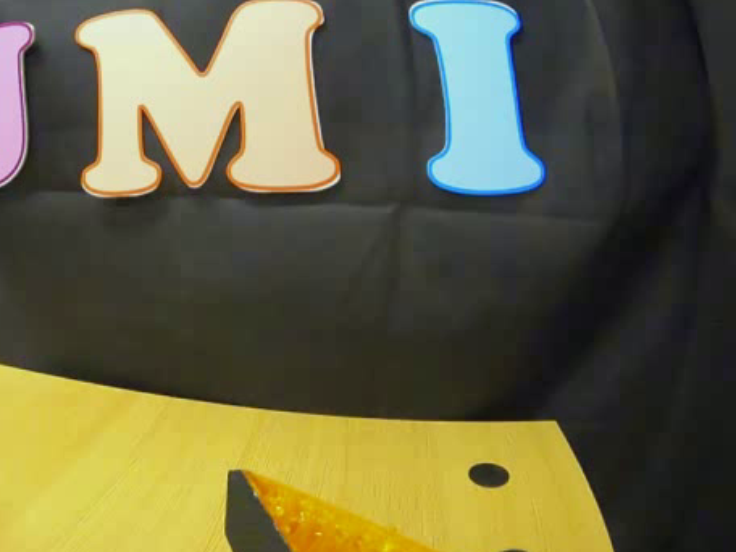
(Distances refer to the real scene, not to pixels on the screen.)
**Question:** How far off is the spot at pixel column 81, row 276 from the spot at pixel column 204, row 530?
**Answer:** 19 inches

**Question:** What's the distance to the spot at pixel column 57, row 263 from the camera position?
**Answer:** 28 inches

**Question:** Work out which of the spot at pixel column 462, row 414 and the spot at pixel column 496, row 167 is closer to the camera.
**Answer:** The spot at pixel column 496, row 167

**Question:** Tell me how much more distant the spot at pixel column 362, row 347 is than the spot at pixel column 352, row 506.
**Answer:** 7 inches

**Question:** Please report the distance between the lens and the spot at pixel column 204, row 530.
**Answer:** 19 inches

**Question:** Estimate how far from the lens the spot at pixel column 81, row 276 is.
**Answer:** 28 inches

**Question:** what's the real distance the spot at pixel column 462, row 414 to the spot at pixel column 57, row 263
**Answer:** 27 inches

